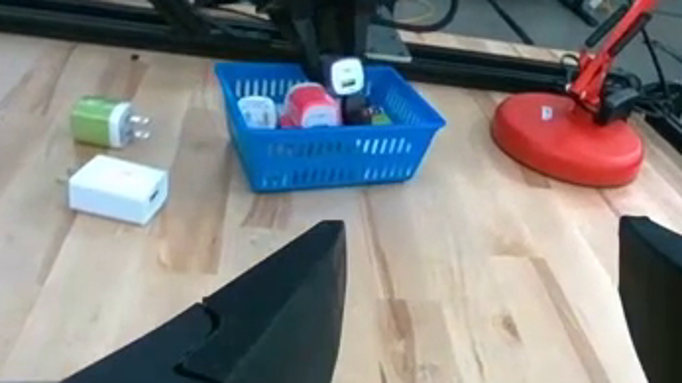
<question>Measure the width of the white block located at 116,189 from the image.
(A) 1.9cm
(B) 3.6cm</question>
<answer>(B)</answer>
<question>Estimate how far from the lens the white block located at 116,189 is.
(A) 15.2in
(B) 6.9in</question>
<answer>(A)</answer>
